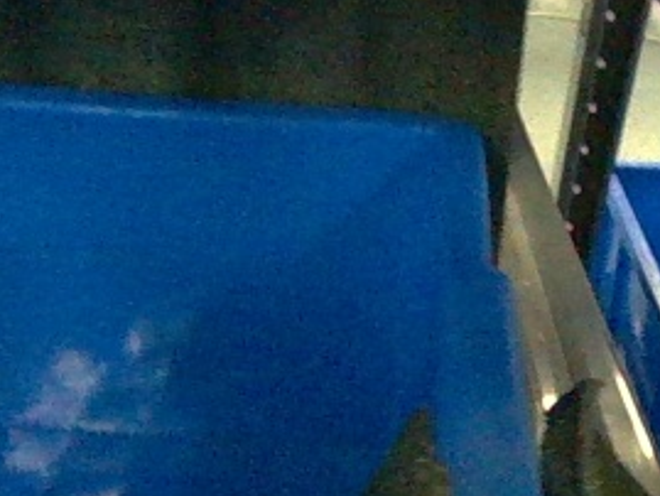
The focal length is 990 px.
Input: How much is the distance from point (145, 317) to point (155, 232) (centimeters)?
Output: 4.5
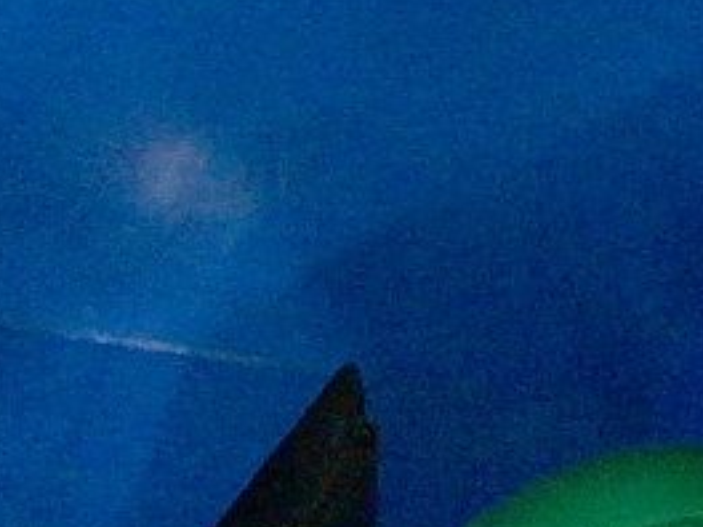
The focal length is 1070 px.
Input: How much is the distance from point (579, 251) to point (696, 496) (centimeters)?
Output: 22.8
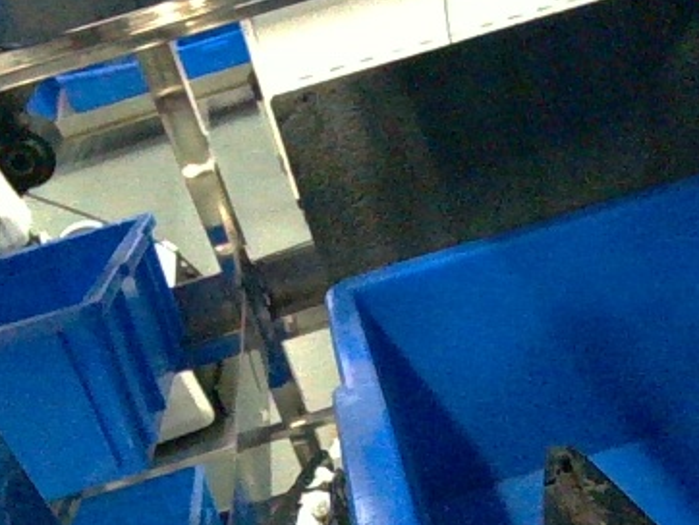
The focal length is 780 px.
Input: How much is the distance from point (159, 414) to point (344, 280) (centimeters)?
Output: 39.2
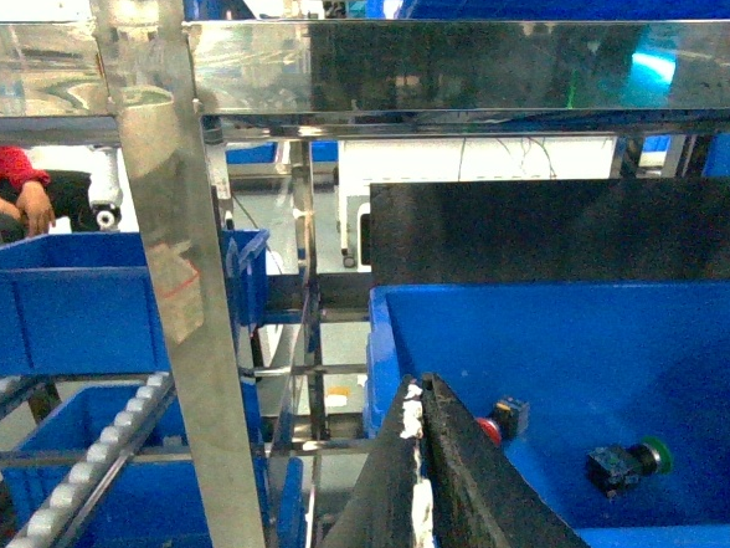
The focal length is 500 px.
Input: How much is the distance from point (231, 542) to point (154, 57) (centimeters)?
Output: 28.2
